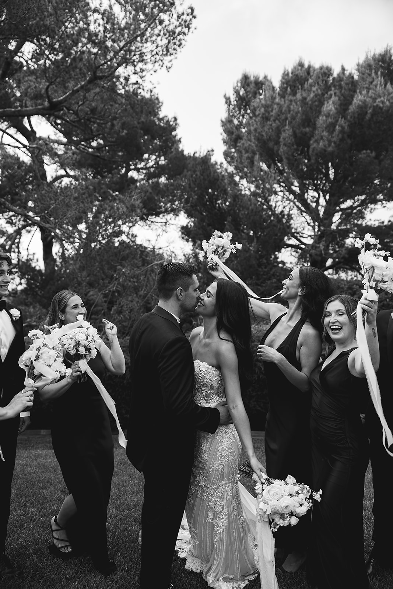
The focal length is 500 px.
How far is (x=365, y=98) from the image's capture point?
15.9 metres

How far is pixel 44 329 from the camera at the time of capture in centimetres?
373

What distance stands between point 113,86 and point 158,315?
1104cm

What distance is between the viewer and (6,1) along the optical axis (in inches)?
365

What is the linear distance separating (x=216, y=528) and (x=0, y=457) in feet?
5.44

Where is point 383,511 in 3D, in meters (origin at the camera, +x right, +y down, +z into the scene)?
(1.50, 1.75, 3.99)

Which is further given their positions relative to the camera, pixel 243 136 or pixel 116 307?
pixel 243 136

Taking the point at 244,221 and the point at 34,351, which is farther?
the point at 244,221

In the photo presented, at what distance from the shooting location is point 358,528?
11.1 ft

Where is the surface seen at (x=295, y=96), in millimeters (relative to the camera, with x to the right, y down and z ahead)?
(3711, -7458, 18656)

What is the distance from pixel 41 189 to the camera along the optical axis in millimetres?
12617

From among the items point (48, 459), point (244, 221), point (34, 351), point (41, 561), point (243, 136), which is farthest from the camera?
point (243, 136)

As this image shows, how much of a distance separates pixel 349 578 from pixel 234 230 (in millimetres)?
12604

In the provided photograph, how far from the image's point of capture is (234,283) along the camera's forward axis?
12.5 ft

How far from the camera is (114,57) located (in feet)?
38.2

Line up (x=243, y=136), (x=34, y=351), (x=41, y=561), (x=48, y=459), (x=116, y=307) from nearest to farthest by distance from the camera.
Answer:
(x=34, y=351)
(x=41, y=561)
(x=48, y=459)
(x=116, y=307)
(x=243, y=136)

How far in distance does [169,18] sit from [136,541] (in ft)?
38.2

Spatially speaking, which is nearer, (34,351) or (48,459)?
(34,351)

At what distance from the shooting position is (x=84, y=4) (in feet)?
36.5

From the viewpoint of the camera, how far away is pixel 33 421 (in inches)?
475

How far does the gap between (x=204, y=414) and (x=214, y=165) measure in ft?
45.5

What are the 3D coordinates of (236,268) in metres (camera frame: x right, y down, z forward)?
(1.20, -0.77, 14.89)

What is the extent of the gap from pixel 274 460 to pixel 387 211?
14654mm
